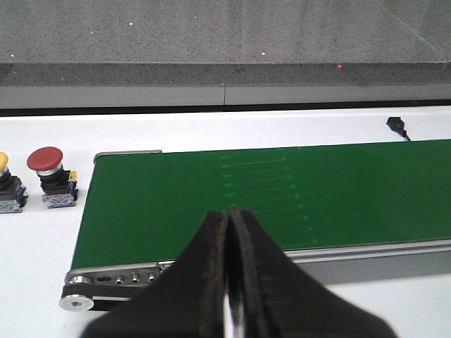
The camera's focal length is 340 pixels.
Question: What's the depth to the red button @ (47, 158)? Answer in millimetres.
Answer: 402 millimeters

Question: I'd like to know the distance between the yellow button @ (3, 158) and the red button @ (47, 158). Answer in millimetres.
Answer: 50 millimeters

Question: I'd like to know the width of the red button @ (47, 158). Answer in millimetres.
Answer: 37 millimeters

